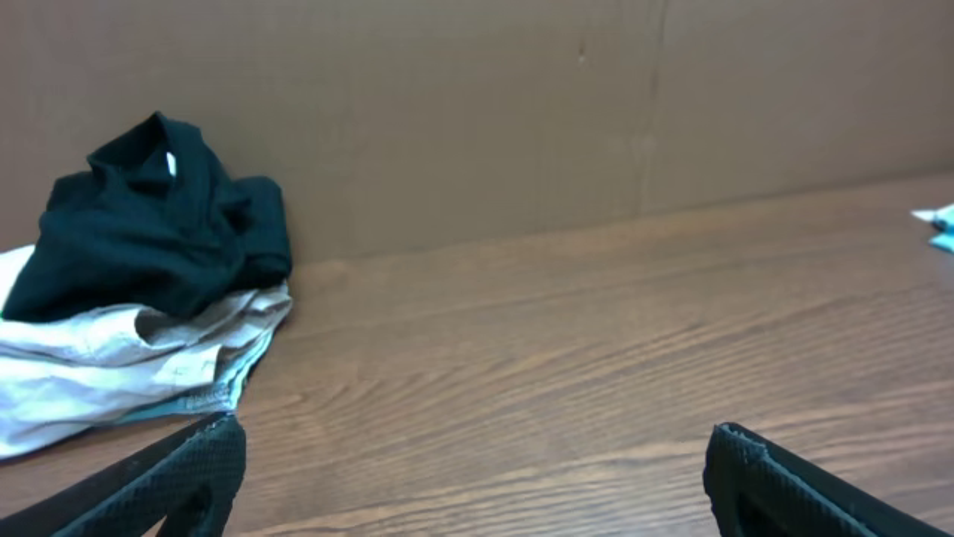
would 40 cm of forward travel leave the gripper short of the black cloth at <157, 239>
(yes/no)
No.
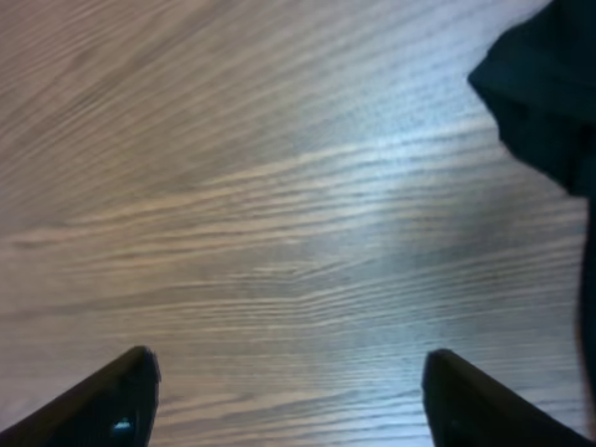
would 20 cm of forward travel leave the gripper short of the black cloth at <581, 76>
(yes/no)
No.
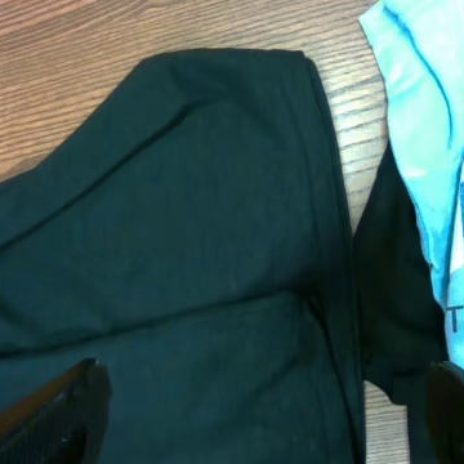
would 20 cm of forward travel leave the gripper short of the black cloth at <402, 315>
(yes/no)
No.
